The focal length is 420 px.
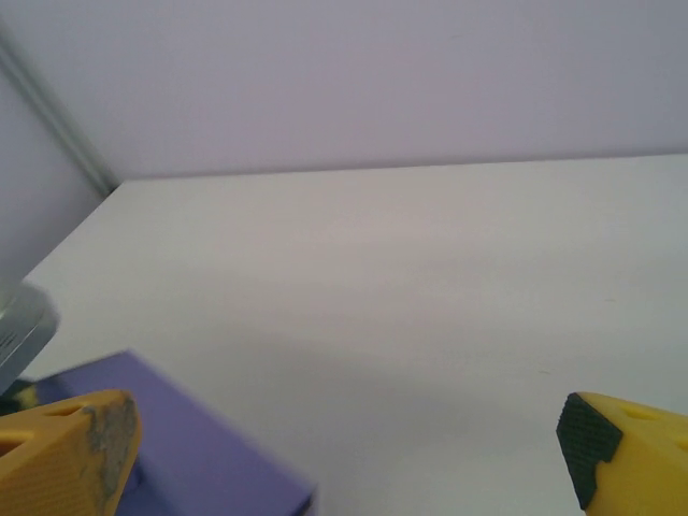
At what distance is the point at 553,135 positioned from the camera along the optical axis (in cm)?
53.4

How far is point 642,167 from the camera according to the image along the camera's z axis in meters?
0.503

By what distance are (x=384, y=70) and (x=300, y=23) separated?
4.71 inches

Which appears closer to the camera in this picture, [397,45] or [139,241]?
[397,45]

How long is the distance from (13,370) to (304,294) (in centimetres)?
30.5

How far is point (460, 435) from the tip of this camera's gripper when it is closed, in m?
0.273

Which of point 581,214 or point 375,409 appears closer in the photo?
point 375,409

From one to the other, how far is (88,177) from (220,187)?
1.065 feet

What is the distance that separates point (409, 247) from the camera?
0.497 metres

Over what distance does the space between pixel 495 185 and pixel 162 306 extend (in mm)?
450

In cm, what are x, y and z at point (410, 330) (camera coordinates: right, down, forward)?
(6.2, 7.2, 41.2)

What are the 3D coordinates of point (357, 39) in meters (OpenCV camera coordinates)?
(0.013, -0.270, 0.517)

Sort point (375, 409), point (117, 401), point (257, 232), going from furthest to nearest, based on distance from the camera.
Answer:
1. point (257, 232)
2. point (375, 409)
3. point (117, 401)

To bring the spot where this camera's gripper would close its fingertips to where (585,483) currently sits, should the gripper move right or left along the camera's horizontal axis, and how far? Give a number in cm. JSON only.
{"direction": "right", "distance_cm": 4.8}

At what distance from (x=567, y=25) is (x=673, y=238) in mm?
248

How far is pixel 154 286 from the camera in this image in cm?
55.8

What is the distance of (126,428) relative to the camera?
9.1 cm

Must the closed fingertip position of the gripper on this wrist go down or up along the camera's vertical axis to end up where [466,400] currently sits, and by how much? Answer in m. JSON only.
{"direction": "down", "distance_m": 0.083}

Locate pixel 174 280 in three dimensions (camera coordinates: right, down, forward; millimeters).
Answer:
(-229, 30, 557)

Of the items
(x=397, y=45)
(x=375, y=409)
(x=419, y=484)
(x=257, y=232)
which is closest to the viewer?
(x=419, y=484)

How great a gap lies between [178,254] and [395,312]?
33.9cm

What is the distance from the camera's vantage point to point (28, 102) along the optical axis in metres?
0.725

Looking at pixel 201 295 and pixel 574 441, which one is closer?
pixel 574 441

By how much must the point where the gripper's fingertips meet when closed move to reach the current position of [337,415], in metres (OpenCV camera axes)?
(-0.009, 0.102, 0.272)

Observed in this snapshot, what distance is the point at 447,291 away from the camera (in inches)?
17.15

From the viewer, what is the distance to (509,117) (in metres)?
0.534

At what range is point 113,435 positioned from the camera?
8.6cm
